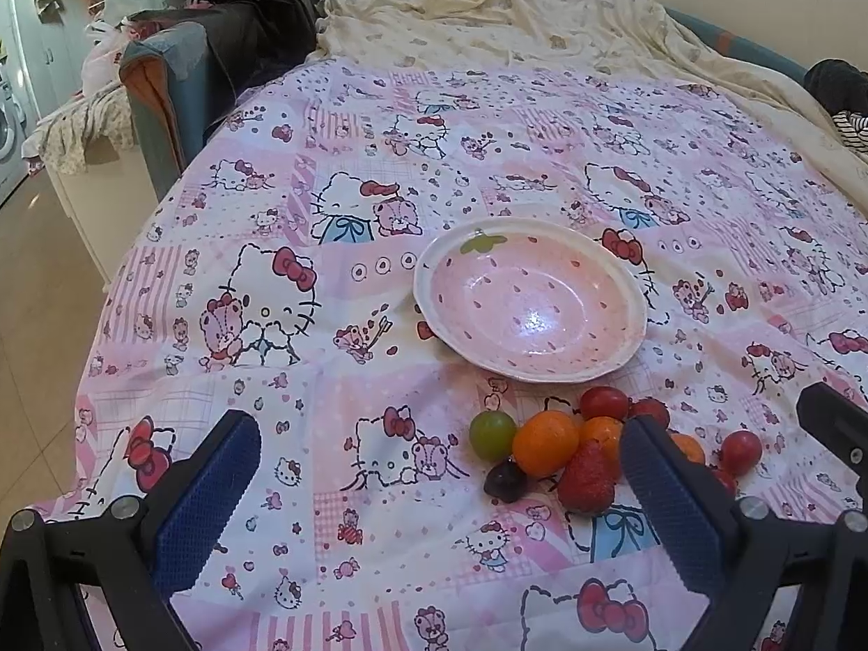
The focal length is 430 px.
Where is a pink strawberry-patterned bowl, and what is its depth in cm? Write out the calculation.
Position in the image: (530, 300)
Edge pixels: (418, 260), (642, 339)
Apparent size = √((642 - 418)² + (339 - 260)²) = 238 px
Real size ≈ 19.7 cm
Distance from the camera = focal length × real size / apparent size = 430 × 19.7 / 238 = 35.6 cm
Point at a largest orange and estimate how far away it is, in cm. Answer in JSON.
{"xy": [545, 442], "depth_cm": 23.1}
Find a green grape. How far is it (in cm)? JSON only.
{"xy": [491, 429], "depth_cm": 25.9}
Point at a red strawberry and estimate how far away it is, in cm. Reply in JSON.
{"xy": [588, 479], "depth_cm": 21.3}
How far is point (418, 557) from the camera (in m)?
0.20
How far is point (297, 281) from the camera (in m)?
0.35
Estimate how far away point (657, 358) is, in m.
0.32
